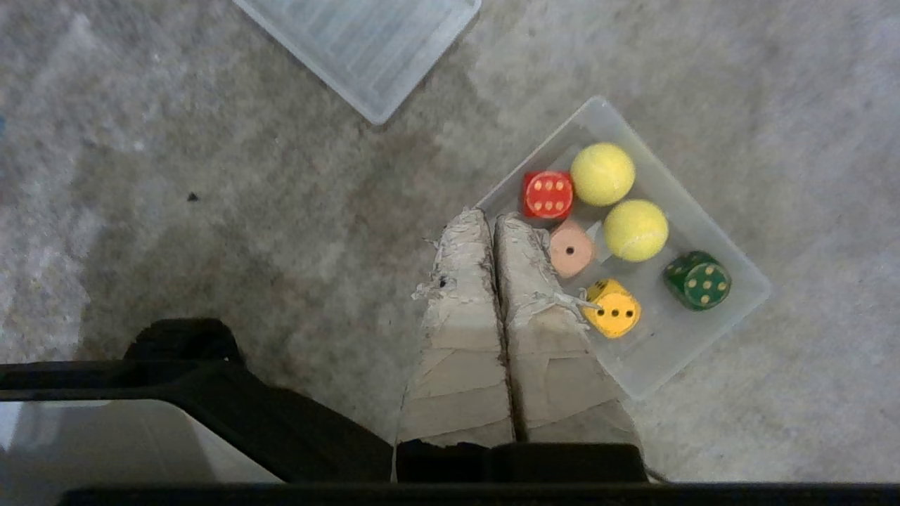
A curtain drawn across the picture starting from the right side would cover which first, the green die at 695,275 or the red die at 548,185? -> the green die
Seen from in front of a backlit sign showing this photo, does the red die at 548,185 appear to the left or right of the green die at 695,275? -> left
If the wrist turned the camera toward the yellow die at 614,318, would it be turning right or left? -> right
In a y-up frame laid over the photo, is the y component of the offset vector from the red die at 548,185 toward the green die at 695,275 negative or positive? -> negative
